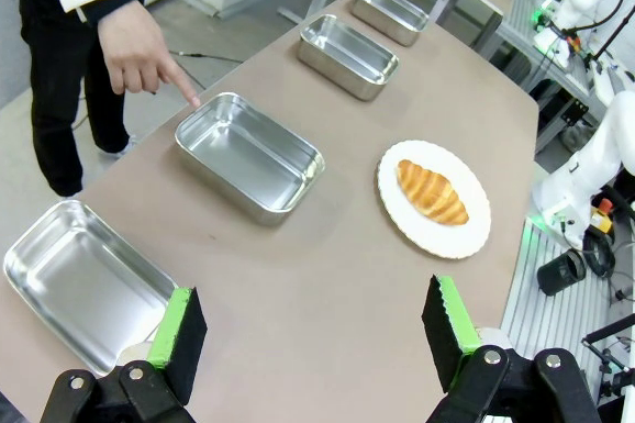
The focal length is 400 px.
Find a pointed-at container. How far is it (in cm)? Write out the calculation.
Position in the image: (249, 154)
Endpoints: (194, 111), (301, 197)
Size in pixels = sqrt((301 - 194)^2 + (197 - 111)^2) = 137 px
True size ≈ 18.8 cm
Distance = focal length * true size / size in pixels = 400 * 18.8 / 137 = 54.9 cm
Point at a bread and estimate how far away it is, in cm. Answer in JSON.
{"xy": [432, 191], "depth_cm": 59.5}
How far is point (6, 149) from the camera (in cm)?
139.9
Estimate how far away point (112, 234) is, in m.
0.407
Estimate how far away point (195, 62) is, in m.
1.898
